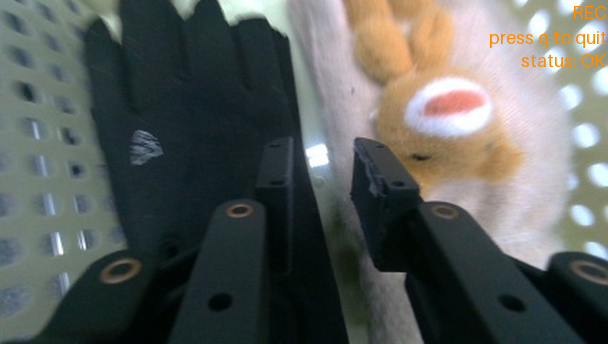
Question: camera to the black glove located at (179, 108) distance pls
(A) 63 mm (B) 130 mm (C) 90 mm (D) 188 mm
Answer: (B)

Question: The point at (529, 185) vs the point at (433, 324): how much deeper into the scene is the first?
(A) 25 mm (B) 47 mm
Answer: (B)

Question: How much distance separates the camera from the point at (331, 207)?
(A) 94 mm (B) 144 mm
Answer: (B)

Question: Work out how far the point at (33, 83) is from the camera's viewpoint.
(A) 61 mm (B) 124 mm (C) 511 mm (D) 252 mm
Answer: (B)

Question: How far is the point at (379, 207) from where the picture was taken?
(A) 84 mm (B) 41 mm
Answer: (A)

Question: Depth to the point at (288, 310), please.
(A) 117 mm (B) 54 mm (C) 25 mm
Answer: (A)

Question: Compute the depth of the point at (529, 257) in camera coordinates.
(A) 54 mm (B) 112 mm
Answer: (B)

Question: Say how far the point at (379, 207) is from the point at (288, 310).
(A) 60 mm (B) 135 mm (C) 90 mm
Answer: (A)

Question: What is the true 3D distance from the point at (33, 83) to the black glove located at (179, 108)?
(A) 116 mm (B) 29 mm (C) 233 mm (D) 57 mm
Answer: (D)

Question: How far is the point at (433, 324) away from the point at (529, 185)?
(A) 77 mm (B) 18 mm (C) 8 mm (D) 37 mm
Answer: (A)

